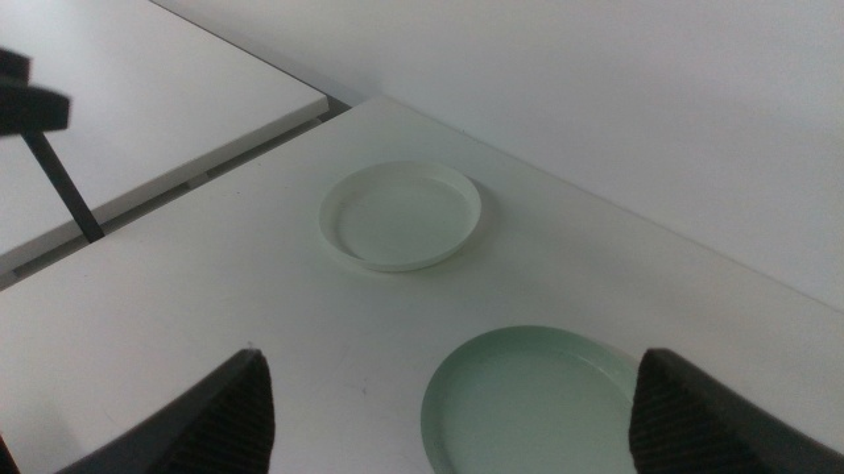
the green bowl seen at <541, 395> L/R of the fingertips: right
end effector advance needed to reach the green bowl seen at <541, 395>: 329 millimetres
